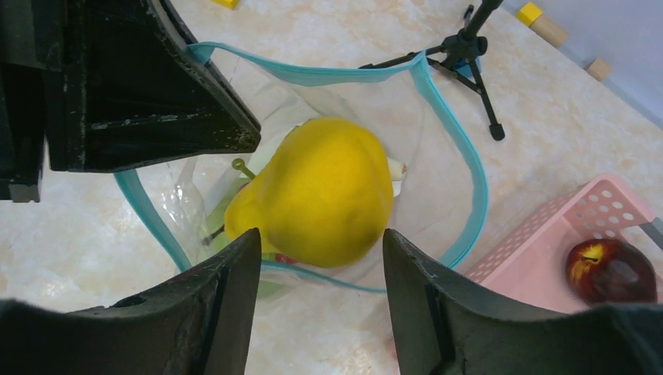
1. From the camera's view, is the dark red apple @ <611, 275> to the right of my hand?
Yes
2. If the robot picked up the pink basket @ <600, 210> and carried it over to the dark red apple, would it move up or down in the image?
Down
3. Camera stays still; the pink basket @ <600, 210> moves. Right or left to be horizontally centred?
Left
